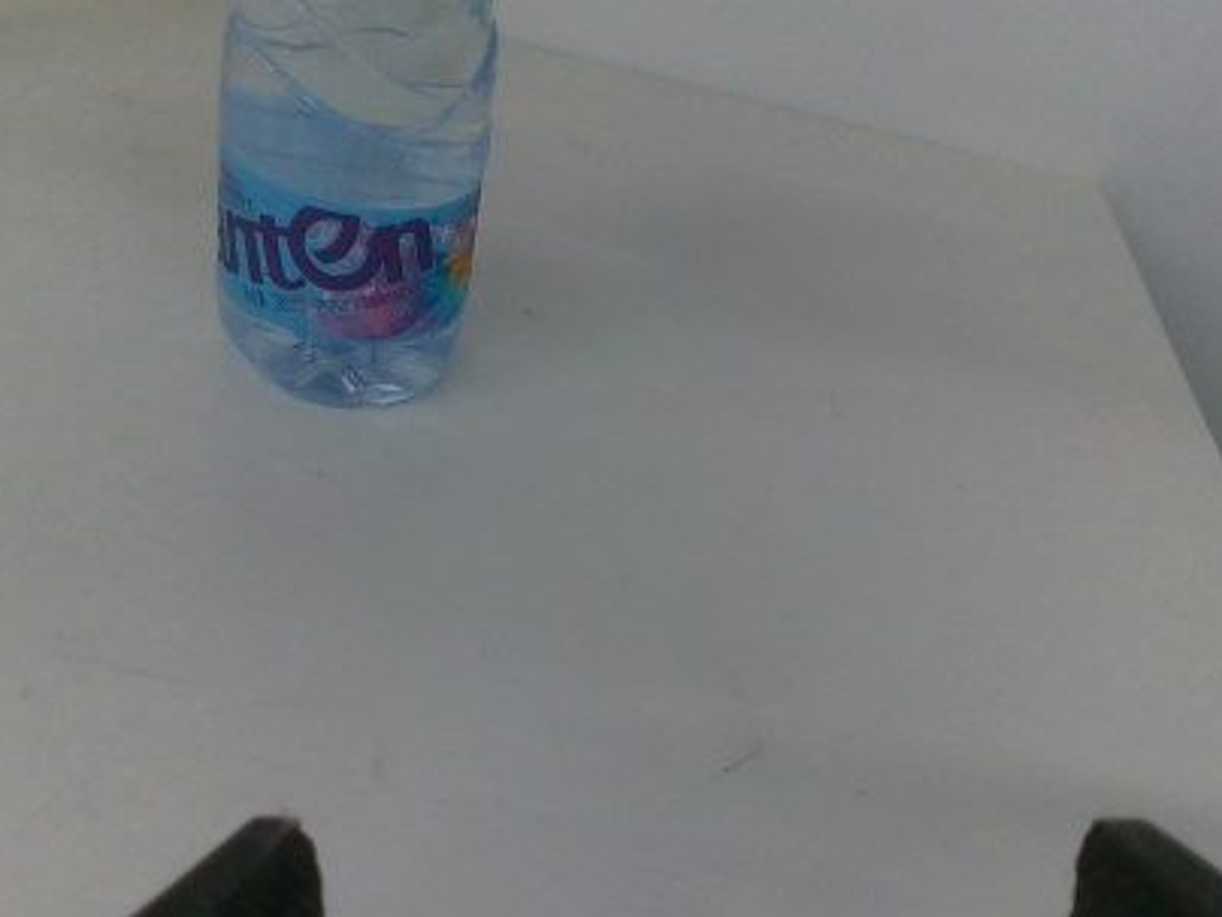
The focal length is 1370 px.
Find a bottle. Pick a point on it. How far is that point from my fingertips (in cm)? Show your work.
Where the fingertips would meet: at (709, 907), depth ≈ 11.9 cm
Bottle: at (361, 77), depth ≈ 32.1 cm
Forward = object depth − fingertip depth = 32.1 − 11.9 = 20.2 cm
Right of the fingertips ≈ -7.0 cm
Down from the fingertips ≈ -14.0 cm
Total distance = √(forward² + right² + down²) = √(20.2² + (-7.0)² + (-14.0)²) = 25.6 cm
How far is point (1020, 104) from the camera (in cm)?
59.4
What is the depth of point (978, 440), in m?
0.429
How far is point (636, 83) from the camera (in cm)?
57.4
